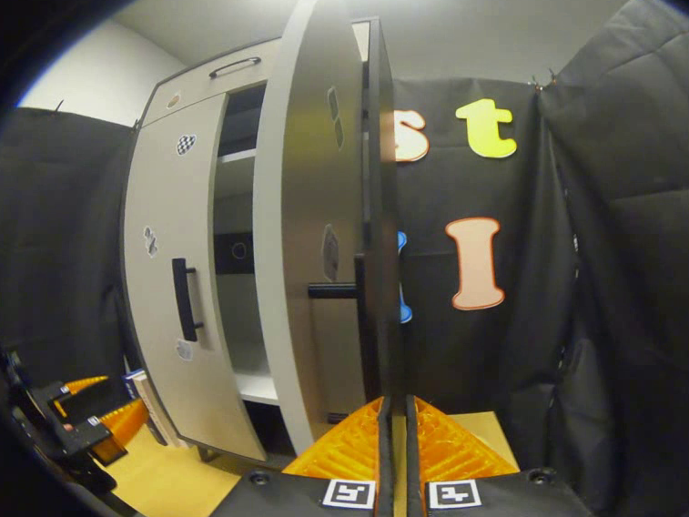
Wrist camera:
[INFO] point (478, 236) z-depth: 86.8 centimetres
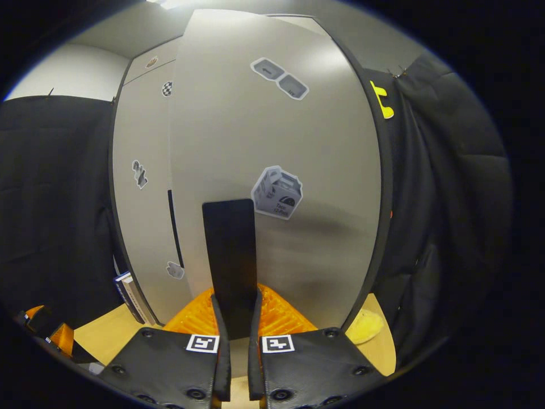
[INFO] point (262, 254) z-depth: 14.6 centimetres
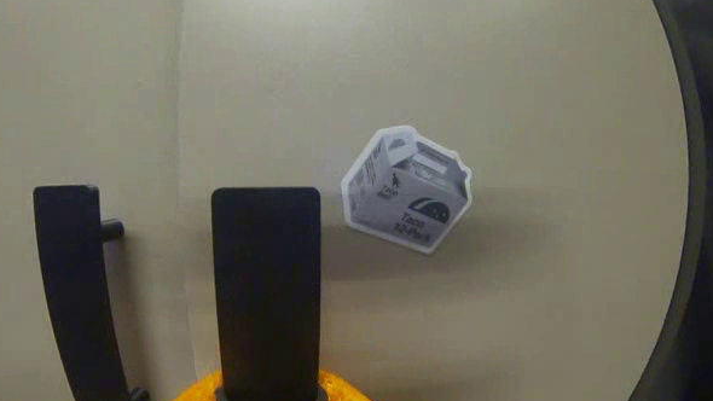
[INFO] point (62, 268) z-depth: 10.4 centimetres
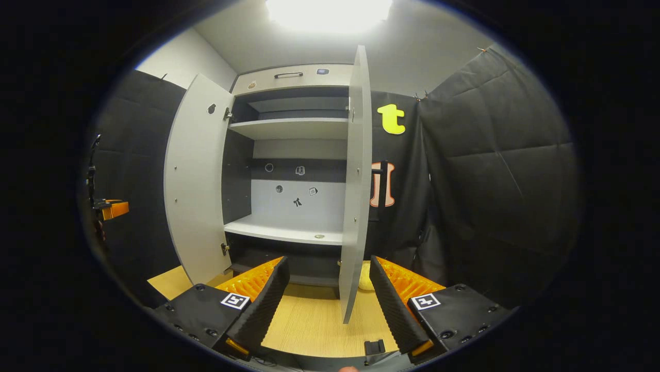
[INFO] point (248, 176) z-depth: 73.5 centimetres
